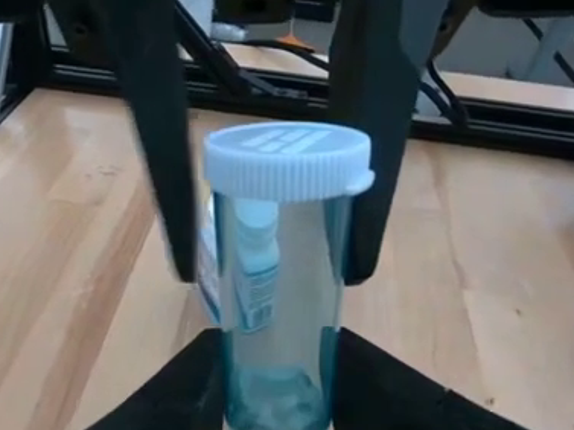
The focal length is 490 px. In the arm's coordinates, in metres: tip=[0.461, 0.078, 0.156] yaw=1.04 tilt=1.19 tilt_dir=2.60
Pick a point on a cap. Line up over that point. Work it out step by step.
Cap: pixel (285, 157)
Spot straight below the gripper: (271, 344)
Error right in the picture: about -0.004 m
Error up in the picture: about -0.008 m (measured parallel to the ground, though from here the point appears above the landing spot)
Picture right, in the arm's axes = (cos(yaw), sin(yaw)) = (cos(1.04), sin(1.04)) = (0.506, 0.862)
Picture up, in the arm's axes = (-sin(yaw), cos(yaw)) = (-0.862, 0.506)
Move = error right * picture right + error up * picture up = -0.004 * (0.506, 0.862) + (-0.008) * (-0.862, 0.506) = (0.005, -0.007) m
Goal = tip + move = (0.461, 0.078) + (0.005, -0.007) = (0.466, 0.071) m
Distance to move = sqrt(0.005^2 + (-0.007)^2) = 0.009 m
Already lined up (within 0.02 m)? 0.009 < 0.02, so yes
